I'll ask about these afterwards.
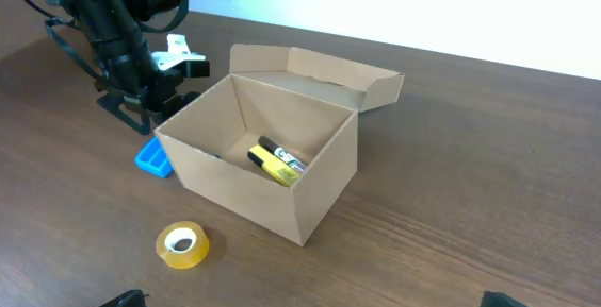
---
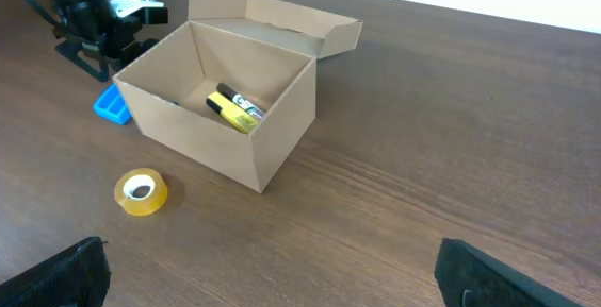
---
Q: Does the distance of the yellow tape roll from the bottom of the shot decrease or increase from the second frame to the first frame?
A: decrease
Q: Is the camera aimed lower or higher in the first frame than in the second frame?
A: higher
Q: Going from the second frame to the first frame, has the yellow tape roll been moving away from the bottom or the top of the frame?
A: the top
